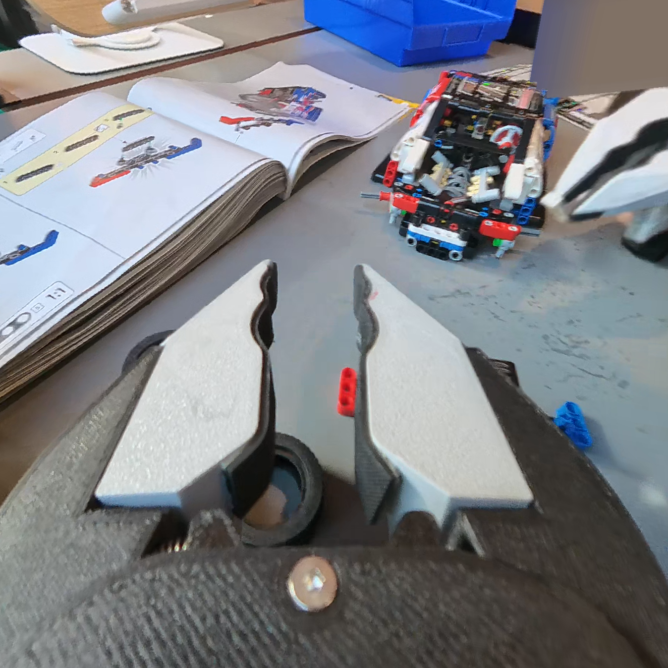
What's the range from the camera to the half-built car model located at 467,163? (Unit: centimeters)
30.8

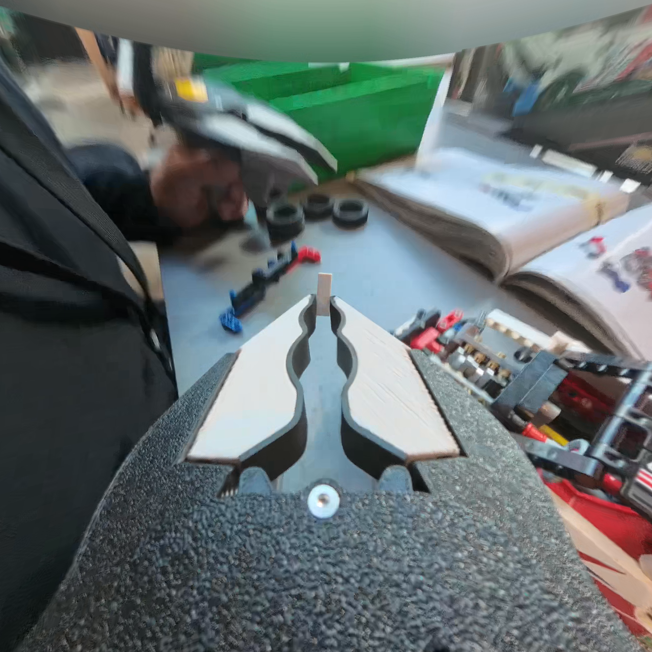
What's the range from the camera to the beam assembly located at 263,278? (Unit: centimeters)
23.2

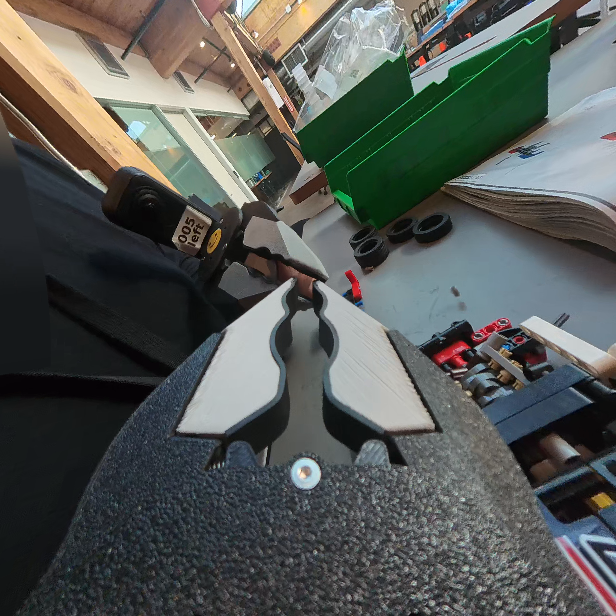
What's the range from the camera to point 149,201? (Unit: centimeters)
19.8

